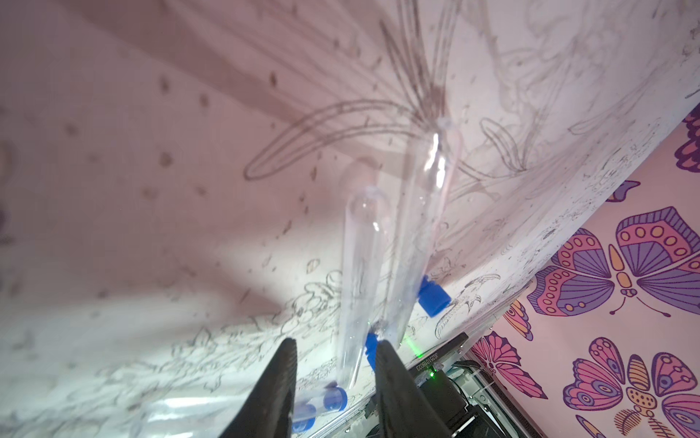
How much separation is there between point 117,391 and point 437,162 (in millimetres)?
123

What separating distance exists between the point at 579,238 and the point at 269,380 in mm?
564

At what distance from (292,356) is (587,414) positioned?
0.705 metres

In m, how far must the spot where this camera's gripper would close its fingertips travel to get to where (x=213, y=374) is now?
0.050

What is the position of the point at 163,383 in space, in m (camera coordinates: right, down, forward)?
(-0.059, 0.054, 0.083)

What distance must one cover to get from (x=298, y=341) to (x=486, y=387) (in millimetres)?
742

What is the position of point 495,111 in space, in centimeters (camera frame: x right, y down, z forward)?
(5.7, -3.5, 8.8)

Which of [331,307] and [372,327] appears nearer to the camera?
[331,307]

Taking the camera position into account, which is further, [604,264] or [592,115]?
[604,264]

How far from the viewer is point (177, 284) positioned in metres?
0.063

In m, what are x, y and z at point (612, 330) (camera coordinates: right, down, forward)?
(0.460, 0.182, 0.411)

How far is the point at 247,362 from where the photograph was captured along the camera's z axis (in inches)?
4.10

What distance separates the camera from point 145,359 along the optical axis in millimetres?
73

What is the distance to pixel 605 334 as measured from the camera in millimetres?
421

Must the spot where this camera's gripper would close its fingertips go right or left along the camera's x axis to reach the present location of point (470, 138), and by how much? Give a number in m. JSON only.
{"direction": "right", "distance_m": 0.048}

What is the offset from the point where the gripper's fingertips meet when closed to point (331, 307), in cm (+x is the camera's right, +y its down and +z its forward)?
(-0.3, -1.0, 1.8)

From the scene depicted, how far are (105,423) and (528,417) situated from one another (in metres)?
0.820

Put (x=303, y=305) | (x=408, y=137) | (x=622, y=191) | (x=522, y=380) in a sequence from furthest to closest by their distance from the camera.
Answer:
(x=522, y=380)
(x=622, y=191)
(x=303, y=305)
(x=408, y=137)

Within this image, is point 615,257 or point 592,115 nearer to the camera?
point 592,115

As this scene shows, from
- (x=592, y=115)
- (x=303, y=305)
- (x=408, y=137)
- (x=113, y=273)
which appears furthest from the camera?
(x=592, y=115)

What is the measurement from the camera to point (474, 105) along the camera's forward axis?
0.263 feet

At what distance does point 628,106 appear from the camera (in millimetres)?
162

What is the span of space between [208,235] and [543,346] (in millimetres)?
693

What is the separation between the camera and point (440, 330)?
0.304 m

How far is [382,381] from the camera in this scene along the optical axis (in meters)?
0.087

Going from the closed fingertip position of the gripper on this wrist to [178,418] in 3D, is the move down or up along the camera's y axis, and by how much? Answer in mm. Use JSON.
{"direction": "down", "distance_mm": 29}

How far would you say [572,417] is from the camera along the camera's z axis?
19.48 inches
